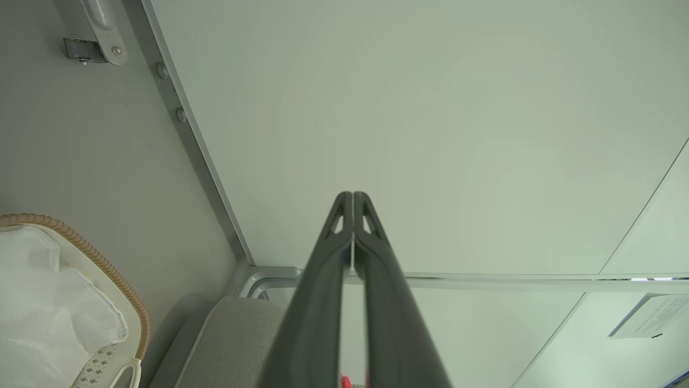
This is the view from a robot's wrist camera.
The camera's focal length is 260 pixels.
| the surface at x=209, y=48 minus the surface at x=74, y=249 depth (metres) | 0.214 |
| closer to camera (the surface at x=231, y=65 vs the surface at x=566, y=326) | surface at x=231, y=65 |
| Euclidean distance the surface at x=209, y=48 to the surface at x=454, y=116 (metres) | 0.532 |
| the surface at x=252, y=111 z-depth (metres) | 0.597 |
| lens-to-surface at x=167, y=178 distance (metres) | 0.634 |
| the surface at x=454, y=116 camera depth (metres) | 0.560 |
